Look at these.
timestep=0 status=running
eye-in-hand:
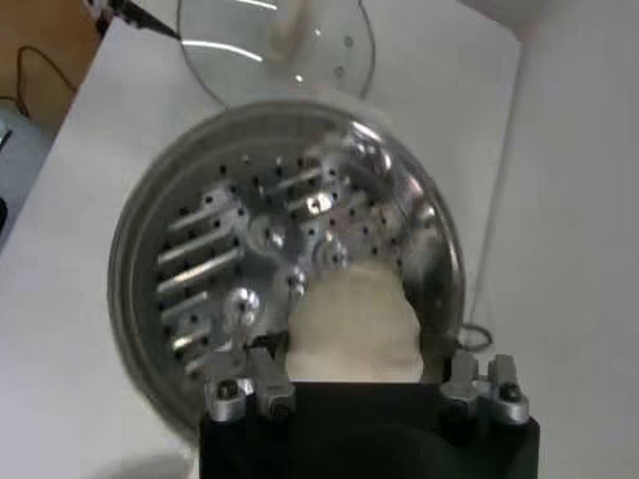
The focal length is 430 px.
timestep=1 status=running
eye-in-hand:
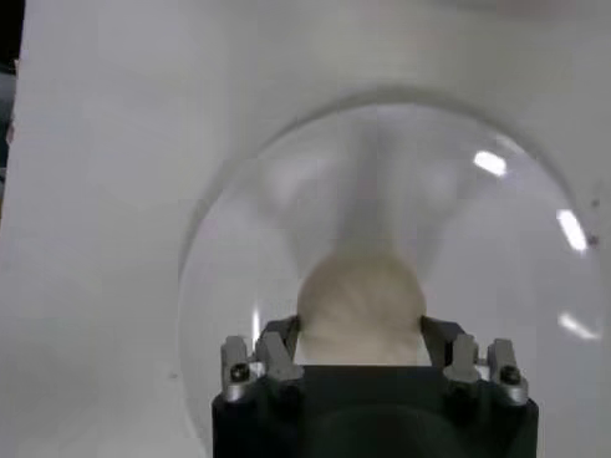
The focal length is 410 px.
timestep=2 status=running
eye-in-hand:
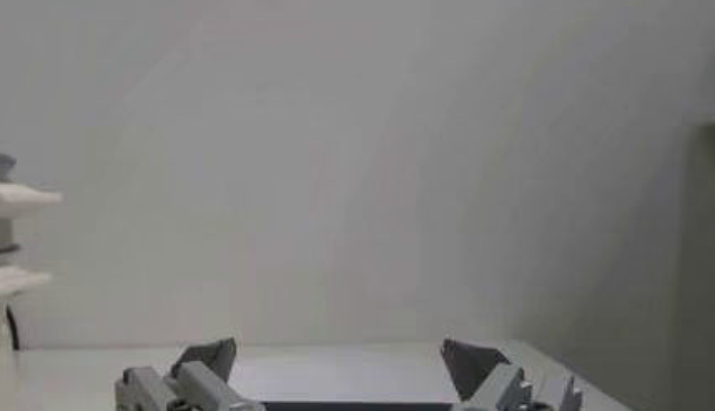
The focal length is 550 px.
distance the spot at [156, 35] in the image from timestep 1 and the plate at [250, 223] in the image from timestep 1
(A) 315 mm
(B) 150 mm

B

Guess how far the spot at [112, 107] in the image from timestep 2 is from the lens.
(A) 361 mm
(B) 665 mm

B

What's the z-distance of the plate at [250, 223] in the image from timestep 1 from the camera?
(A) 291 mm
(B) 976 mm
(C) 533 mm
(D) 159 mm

A

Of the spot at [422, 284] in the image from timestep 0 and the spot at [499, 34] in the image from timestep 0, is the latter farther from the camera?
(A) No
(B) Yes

B

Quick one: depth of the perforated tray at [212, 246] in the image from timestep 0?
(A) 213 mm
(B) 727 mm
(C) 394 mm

C

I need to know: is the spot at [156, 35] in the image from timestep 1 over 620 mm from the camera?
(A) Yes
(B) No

B

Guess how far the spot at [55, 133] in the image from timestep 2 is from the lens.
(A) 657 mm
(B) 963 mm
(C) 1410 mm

A

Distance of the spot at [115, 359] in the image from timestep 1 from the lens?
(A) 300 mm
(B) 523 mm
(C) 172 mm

A

